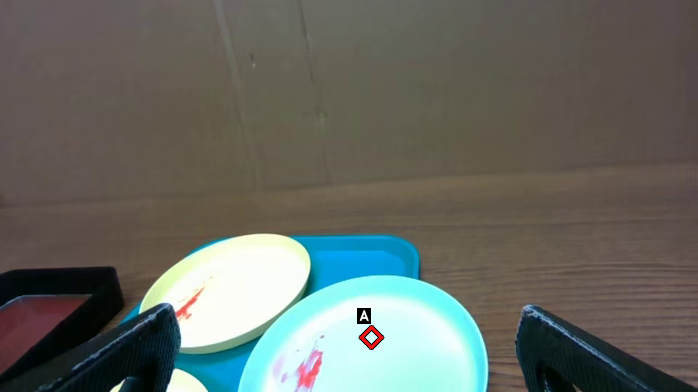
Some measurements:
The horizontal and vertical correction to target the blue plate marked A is 0.8 in to the right and 6.6 in down.
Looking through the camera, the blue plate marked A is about 12.0 in away.
